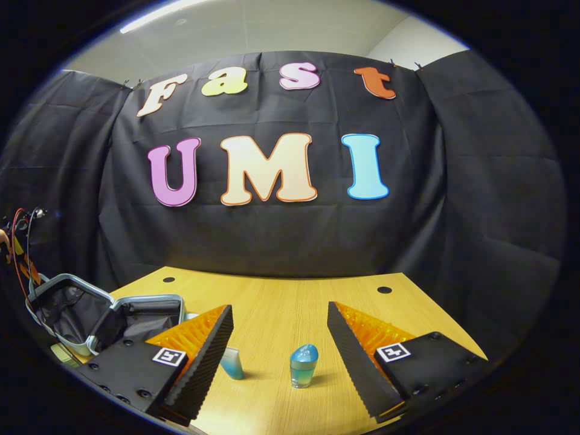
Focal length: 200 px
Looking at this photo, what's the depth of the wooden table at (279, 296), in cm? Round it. That's 59 cm.
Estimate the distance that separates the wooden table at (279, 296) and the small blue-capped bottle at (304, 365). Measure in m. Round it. My estimate is 0.41 m.
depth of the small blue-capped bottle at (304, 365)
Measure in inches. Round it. 7 in or so.
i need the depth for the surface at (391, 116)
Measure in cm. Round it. It's roughly 69 cm from the lens.
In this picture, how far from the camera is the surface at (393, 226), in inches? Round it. Looks like 27 in.
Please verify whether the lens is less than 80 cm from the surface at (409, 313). yes
